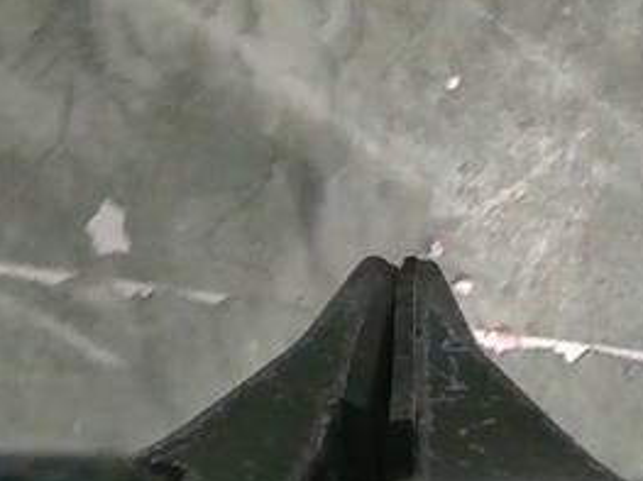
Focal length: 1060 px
Depth reading at the spot at pixel (343, 457)?
Answer:
It's 8.2 cm away.
How far is the spot at pixel (605, 108) away from the spot at pixel (221, 130)?
Answer:
I'd say 6.6 cm.
Depth to the spot at pixel (221, 130), please.
Answer:
It's roughly 17.0 cm from the lens.
Less than 12 cm between the lens and the spot at pixel (3, 101)? Yes or no?
Answer:
no
